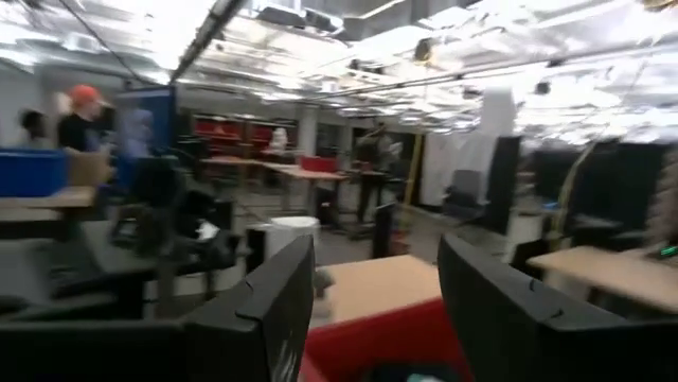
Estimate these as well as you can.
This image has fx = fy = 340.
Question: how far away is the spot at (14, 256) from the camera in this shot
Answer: Around 1174 mm.

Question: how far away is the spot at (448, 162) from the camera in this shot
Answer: Around 4847 mm.

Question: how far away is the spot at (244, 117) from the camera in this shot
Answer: Around 5456 mm.

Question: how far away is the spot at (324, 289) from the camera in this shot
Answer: Around 804 mm.

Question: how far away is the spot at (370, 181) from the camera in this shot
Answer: Around 4823 mm.

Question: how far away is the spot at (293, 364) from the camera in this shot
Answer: Around 82 mm.

